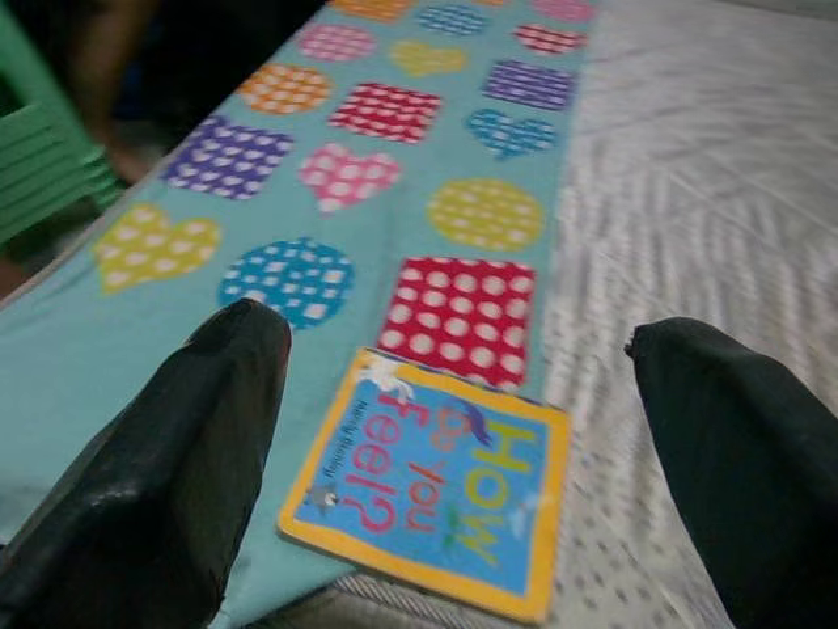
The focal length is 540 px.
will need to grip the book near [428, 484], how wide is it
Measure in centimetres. Roughly 18.6 cm
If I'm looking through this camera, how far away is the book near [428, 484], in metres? Roughly 0.390 m
